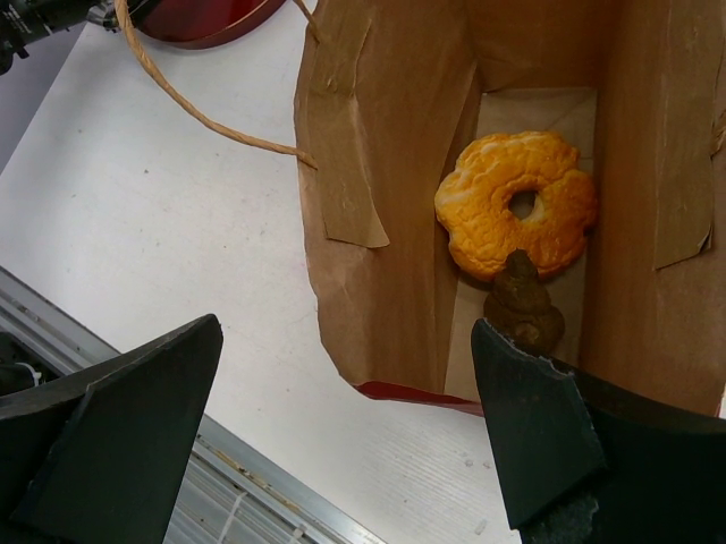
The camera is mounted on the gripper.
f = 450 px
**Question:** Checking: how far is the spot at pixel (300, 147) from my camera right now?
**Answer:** 20.5 centimeters.

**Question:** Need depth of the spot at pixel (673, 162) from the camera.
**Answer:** 18.6 centimeters.

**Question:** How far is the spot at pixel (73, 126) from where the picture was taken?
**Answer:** 63.0 centimeters.

